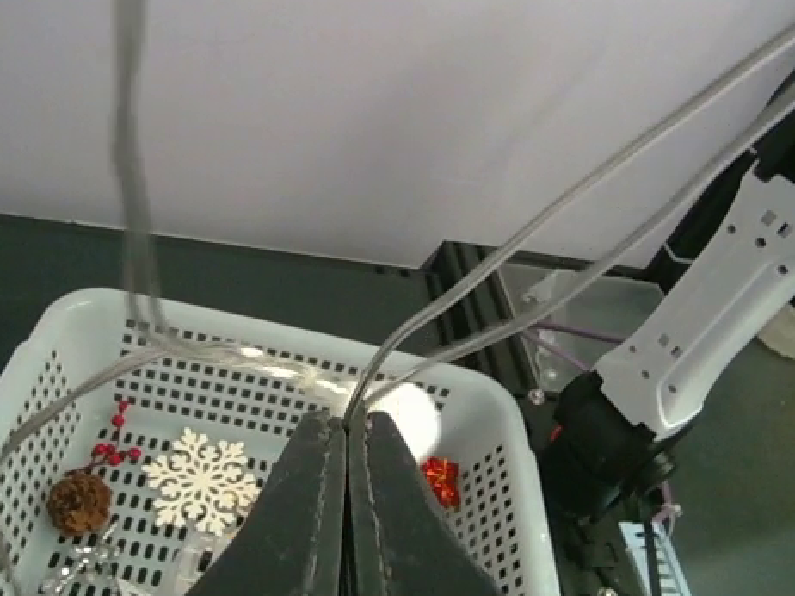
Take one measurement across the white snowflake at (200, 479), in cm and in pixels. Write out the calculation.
Actual size ≈ 6.4 cm
Endpoints: (194, 522), (207, 437)
Apparent size = √((207 − 194)² + (522 − 437)²) = 86 px
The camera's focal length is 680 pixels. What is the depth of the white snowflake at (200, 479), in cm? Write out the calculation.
Distance from the camera = focal length × actual size ÷ apparent size = 680 × 6.4 ÷ 86 = 50.6 cm
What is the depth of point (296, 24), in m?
0.616
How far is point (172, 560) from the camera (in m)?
0.447
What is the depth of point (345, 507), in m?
0.076
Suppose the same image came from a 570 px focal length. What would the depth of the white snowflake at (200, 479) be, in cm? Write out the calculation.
Distance from the camera = focal length × actual size ÷ apparent size = 570 × 6.4 ÷ 86 = 42.4 cm
